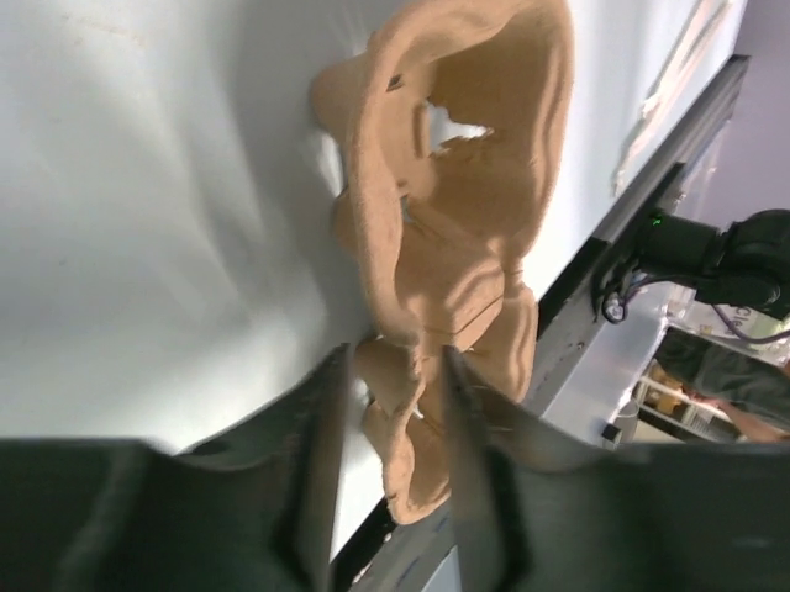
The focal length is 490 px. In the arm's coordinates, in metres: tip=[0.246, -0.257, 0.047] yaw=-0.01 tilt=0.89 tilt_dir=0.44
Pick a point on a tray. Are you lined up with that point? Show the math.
Tray: pixel (457, 185)
Spot straight below the gripper: (382, 344)
Offset right in the picture ≈ 0.067 m
Offset up in the picture ≈ 0.030 m
Picture right, in the arm's axes = (cos(yaw), sin(yaw)) = (cos(-0.01), sin(-0.01)) = (1.000, -0.010)
Picture up, in the arm's axes = (-sin(yaw), cos(yaw)) = (0.010, 1.000)
Move = offset right × picture right + offset up × picture up = 0.067 × (1.000, -0.010) + 0.030 × (0.010, 1.000) = (0.067, 0.029) m
Goal = tip + move = (0.246, -0.257) + (0.067, 0.029) = (0.313, -0.228) m
Distance to move = √(0.067² + 0.029²) = 0.073 m
Lined up (within 0.02 m)? 0.073 ≥ 0.02, so no
